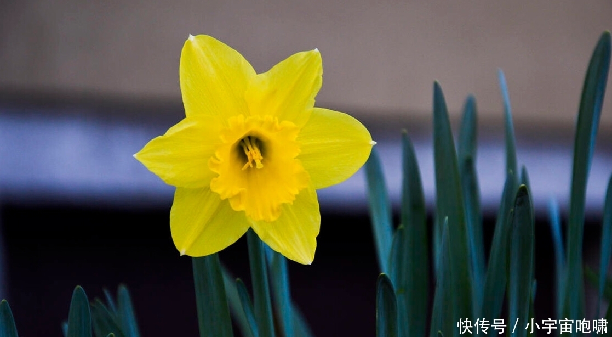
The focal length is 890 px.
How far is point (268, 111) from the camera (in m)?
0.336
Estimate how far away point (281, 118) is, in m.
0.341
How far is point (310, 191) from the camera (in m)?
0.335
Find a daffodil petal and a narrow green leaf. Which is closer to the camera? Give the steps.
Daffodil petal: pixel (183, 152), depth ~ 32.7 cm
Narrow green leaf: pixel (451, 205), depth ~ 38.3 cm
Compare the depths: 32.7 < 38.3
Closer to the camera: daffodil petal
